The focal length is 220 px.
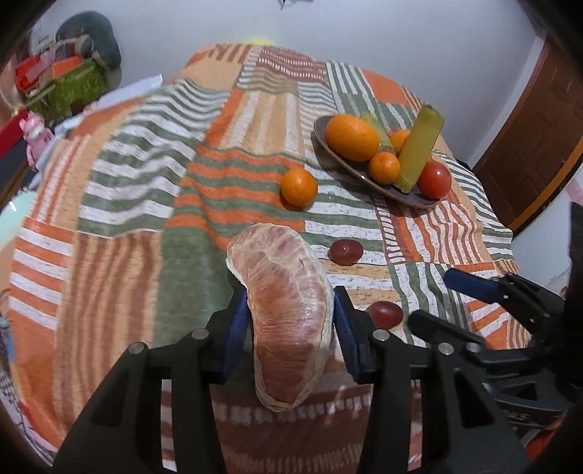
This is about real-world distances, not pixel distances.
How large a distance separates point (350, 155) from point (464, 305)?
207 mm

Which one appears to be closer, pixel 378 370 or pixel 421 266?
pixel 378 370

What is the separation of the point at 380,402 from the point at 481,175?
7.915ft

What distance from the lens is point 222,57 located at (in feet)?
1.14

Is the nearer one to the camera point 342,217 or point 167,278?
point 167,278

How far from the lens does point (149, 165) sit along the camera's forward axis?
0.17 m

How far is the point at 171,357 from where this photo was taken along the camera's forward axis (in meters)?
0.07

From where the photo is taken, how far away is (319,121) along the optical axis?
268 mm

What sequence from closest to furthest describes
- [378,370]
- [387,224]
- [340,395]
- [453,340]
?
[378,370] < [453,340] < [340,395] < [387,224]

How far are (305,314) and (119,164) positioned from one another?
21.9cm

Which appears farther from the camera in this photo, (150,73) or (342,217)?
(150,73)

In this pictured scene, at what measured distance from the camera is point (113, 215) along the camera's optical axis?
6.26 inches

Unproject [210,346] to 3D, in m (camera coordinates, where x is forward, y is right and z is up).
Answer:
(0.072, -0.031, -0.042)

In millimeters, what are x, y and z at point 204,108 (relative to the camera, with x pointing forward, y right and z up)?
(259, -123, 176)

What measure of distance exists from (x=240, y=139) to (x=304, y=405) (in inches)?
9.79

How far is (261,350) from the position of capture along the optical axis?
0.10m

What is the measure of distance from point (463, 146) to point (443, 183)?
2096mm

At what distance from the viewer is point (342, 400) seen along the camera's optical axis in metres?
0.11

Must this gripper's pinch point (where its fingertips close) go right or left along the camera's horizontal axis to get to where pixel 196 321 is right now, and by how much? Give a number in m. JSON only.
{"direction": "left", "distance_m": 0.054}

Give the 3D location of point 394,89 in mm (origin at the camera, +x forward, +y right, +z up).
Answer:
(469, 278, 396)

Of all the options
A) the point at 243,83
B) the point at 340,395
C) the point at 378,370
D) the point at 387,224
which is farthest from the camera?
the point at 243,83

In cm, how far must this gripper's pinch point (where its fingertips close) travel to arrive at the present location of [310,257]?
3.1

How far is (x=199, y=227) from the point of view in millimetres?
150

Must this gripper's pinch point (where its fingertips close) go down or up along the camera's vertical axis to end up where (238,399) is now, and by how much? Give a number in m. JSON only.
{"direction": "down", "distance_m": 0.052}

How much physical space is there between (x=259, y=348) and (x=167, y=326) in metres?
0.06

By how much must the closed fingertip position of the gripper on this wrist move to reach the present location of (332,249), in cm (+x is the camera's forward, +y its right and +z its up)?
(4.2, 3.1, 2.4)

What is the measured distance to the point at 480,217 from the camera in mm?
282
